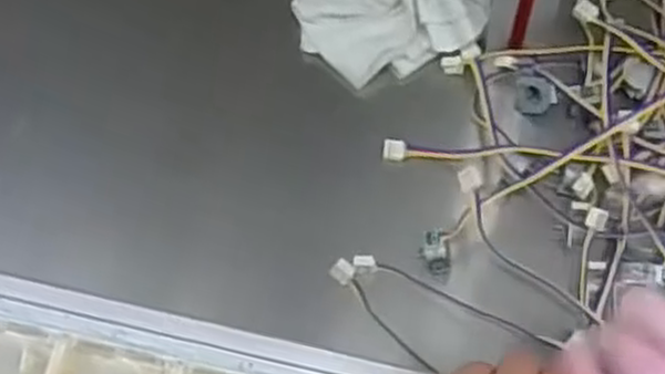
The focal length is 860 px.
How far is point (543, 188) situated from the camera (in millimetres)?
527

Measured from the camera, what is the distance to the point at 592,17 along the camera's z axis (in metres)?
0.547

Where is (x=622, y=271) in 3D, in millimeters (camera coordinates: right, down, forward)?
(172, 50, 496)

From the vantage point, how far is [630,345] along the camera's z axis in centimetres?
30.1

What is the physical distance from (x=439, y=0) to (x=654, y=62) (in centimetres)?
14.4

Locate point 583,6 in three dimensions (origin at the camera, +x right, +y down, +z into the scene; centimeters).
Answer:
(16.3, -11.8, 54.7)

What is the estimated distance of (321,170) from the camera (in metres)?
1.100

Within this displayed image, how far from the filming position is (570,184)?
517 millimetres

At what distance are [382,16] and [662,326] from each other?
33.5 cm

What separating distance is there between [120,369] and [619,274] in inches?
11.21

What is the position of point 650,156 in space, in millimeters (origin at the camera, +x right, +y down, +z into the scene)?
(194, -19, 510)

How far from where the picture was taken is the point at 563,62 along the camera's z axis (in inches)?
22.24

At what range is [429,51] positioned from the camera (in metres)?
0.566

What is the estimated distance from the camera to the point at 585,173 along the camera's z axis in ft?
1.702

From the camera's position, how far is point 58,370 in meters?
0.369
